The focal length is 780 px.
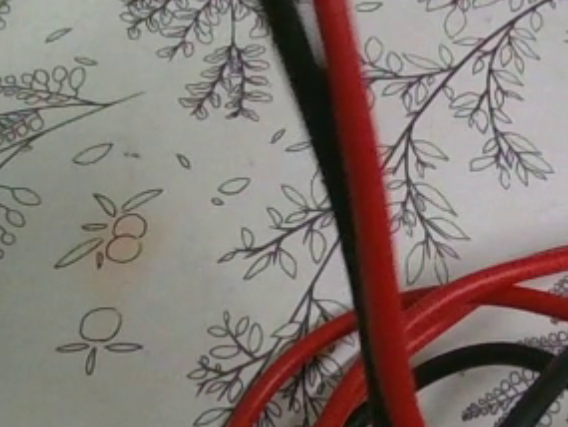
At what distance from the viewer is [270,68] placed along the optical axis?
0.147 m

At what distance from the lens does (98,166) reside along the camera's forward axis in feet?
0.442

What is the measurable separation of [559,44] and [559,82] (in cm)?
1.1

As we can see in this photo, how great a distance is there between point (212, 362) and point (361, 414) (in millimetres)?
23

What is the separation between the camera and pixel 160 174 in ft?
0.441

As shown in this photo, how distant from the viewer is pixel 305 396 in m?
0.115

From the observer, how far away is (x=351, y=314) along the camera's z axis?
0.394 feet

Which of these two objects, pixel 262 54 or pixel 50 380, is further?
pixel 262 54

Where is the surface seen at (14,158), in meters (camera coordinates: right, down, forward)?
(-0.043, -0.009, 0.135)

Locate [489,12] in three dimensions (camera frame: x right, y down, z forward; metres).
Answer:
(0.043, -0.042, 0.157)

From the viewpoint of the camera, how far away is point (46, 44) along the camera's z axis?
148mm

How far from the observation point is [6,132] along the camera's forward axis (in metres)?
0.138

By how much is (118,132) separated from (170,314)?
0.115 feet

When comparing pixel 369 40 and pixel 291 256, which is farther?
pixel 369 40

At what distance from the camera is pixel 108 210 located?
0.429ft

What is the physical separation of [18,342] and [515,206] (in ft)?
0.267

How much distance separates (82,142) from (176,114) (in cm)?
1.6

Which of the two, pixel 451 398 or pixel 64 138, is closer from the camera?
pixel 451 398

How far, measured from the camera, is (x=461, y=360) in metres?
0.117

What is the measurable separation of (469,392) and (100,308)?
5.7 centimetres

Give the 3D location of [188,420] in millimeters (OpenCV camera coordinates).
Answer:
(-13, 29, 114)
